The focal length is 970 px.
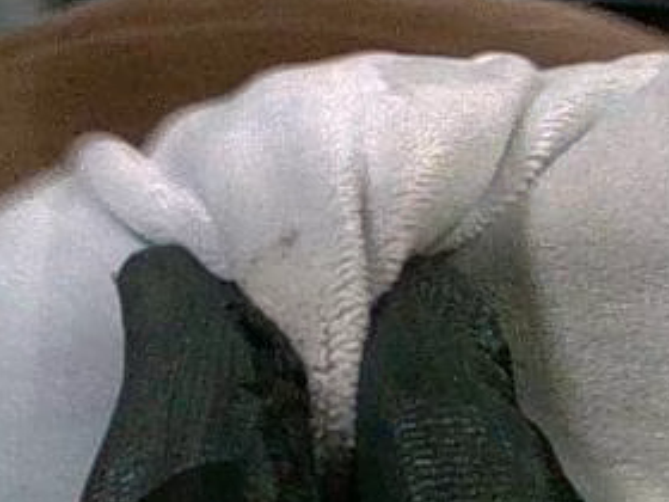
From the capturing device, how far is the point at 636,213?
0.308 feet

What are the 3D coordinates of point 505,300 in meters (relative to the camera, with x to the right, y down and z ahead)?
(0.016, 0.005, 0.097)

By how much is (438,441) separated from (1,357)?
6.5 centimetres

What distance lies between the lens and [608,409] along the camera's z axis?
96 millimetres

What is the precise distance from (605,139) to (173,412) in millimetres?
54

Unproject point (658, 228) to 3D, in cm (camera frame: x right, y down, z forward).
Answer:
(2.9, -0.2, 9.3)

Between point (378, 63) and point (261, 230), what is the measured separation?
0.092 feet

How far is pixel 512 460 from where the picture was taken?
0.216ft

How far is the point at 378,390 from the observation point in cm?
7.0

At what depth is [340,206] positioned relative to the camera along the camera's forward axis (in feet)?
0.269

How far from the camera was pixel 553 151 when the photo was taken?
99 mm

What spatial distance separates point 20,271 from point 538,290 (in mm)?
60

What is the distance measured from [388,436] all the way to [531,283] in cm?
3.5

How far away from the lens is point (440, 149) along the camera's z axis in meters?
0.090

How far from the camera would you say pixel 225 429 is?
0.066 metres

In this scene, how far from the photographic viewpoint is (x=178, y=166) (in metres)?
0.103

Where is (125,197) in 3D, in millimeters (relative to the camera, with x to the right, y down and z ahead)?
(-23, -6, 103)
